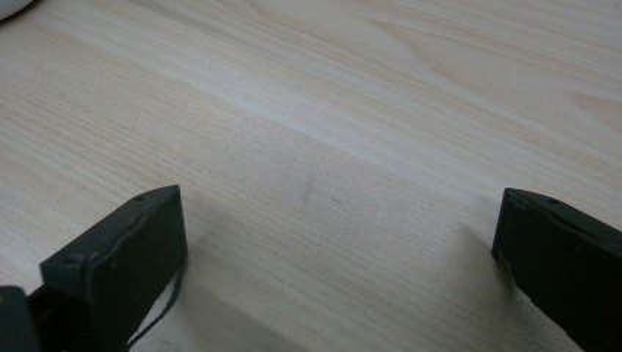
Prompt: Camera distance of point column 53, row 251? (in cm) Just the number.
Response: 10.0

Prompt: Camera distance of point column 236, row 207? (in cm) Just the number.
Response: 10.6

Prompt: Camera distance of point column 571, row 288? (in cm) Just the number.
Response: 6.4

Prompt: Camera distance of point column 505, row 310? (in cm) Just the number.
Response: 9.2

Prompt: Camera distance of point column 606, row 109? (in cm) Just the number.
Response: 12.4

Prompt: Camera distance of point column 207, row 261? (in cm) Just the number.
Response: 9.8

